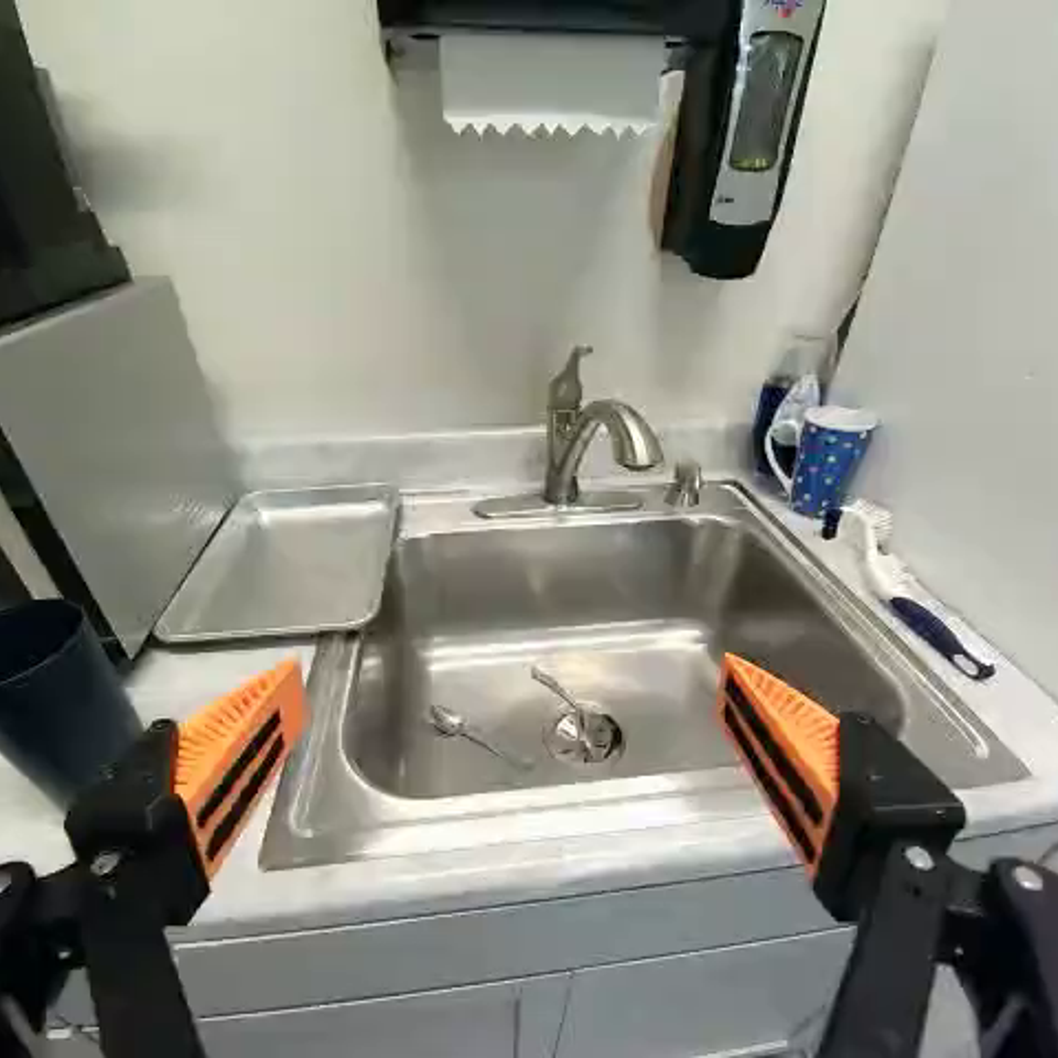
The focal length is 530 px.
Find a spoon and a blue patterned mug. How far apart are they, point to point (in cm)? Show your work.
Spoon: pixel (446, 719), depth ≈ 73.2 cm
Blue patterned mug: pixel (836, 459), depth ≈ 72.9 cm
Offset across the image ≈ 65.1 cm
Depth offset = 73.2 - 72.9 = 0.3 cm
Straight-line distance = √(offset across the image² + depth offset²) = √(65.1² + 0.3²) = 65.1 cm
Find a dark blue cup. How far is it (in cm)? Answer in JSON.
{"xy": [34, 702], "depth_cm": 33.1}
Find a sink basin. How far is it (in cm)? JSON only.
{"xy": [706, 607], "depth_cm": 84.1}
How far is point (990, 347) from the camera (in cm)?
54.8
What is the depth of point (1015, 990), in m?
0.090
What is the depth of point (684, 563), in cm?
82.0
